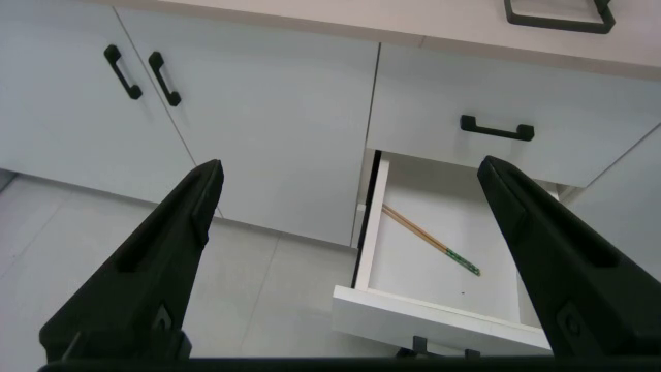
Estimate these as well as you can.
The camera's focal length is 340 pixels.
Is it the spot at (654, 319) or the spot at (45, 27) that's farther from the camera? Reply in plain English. The spot at (45, 27) is the more distant one.
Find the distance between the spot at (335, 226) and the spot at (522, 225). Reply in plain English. Roughly 77.5 centimetres in a straight line.
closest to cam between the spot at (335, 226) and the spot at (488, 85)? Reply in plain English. The closer one is the spot at (488, 85).
